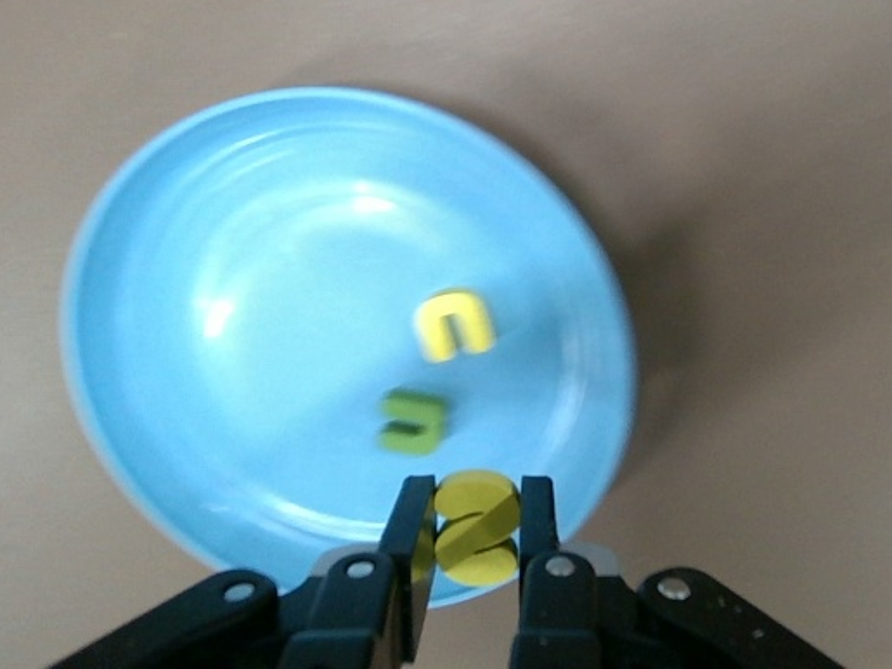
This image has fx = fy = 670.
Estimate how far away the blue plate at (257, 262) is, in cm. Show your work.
Physical size ≈ 19.4 cm
Edges: (67, 378), (614, 278)
Apparent size = sqrt((614 - 67)^2 + (378 - 278)^2) = 556 px
Depth = focal length * physical size / apparent size = 670 * 19.4 / 556 = 23.4 cm
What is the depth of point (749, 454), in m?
0.25
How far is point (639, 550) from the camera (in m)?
0.27
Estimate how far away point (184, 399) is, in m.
0.26
